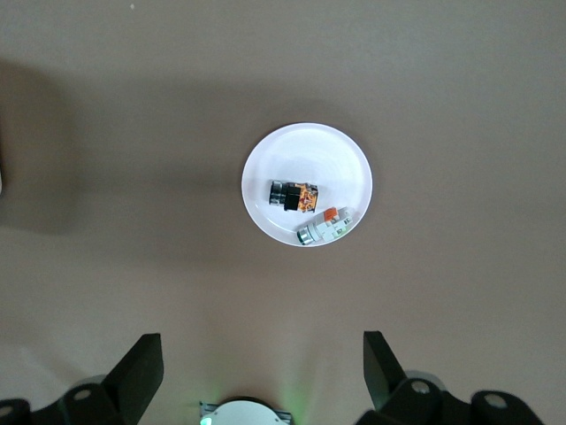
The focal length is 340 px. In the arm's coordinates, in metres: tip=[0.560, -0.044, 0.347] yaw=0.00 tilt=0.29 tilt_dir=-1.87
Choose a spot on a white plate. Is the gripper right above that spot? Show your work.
White plate: at (305, 152)
Where the gripper would land: (295, 161)
Offset right in the picture ≈ 0.014 m
Offset up in the picture ≈ 0.013 m
Picture right, in the arm's axes = (cos(yaw), sin(yaw)) = (cos(0.00), sin(0.00)) = (1.000, 0.000)
Picture up, in the arm's axes = (-sin(yaw), cos(yaw)) = (0.000, 1.000)
Move = offset right × picture right + offset up × picture up = 0.014 × (1.000, 0.000) + 0.013 × (0.000, 1.000) = (0.014, 0.013) m
Goal = tip + move = (0.560, -0.044) + (0.014, 0.013) = (0.574, -0.031) m
Length of the move = √(0.014² + 0.013²) = 0.019 m
Lined up (within 0.02 m)? 0.019 < 0.02, so yes
